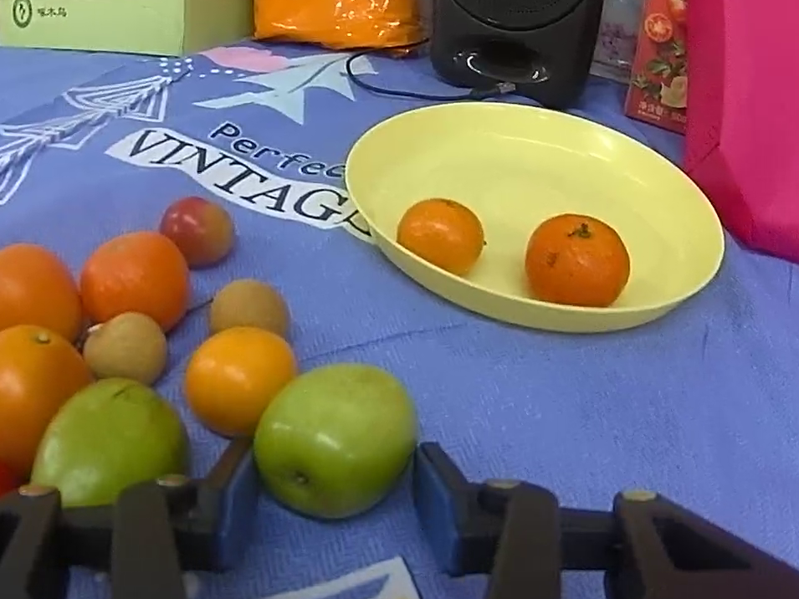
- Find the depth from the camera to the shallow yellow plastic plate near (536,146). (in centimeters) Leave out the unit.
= 34.4
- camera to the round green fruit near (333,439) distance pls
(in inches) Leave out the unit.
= 5.0
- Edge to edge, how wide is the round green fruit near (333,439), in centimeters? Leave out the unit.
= 4.1
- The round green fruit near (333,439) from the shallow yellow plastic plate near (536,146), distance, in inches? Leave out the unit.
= 10.9
